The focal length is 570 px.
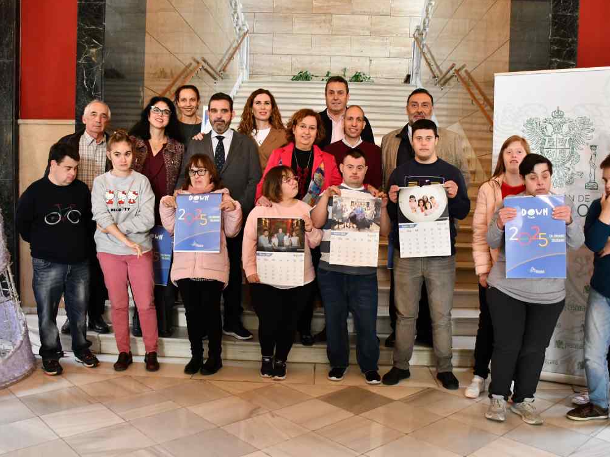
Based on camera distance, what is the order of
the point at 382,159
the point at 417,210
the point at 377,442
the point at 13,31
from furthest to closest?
the point at 13,31 → the point at 382,159 → the point at 417,210 → the point at 377,442

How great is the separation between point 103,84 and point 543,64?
405 centimetres

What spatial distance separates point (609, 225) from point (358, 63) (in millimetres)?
11773

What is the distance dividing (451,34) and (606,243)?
653 cm

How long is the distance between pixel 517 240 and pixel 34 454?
8.96 feet

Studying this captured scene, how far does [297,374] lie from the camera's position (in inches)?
158

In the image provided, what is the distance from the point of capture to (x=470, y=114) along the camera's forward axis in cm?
751

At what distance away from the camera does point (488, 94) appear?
6.83m

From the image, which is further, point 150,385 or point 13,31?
point 13,31

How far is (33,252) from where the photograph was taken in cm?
394

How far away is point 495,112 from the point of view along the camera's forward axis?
3.95m

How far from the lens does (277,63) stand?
14170mm

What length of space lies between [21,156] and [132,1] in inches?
76.1

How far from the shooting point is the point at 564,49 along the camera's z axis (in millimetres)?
4889

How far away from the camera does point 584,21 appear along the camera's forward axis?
5.07 metres

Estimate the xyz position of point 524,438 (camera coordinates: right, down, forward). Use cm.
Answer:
(119, 114, 306)

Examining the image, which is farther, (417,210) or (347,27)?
(347,27)

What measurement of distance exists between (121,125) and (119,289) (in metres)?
2.24

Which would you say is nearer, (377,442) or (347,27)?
(377,442)

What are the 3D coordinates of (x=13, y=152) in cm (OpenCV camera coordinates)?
(-289, -76, 572)

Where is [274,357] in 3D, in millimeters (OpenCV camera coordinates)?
(-213, 905, 3979)

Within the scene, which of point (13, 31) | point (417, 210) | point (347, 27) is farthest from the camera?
point (347, 27)

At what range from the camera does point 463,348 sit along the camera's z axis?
4275 mm
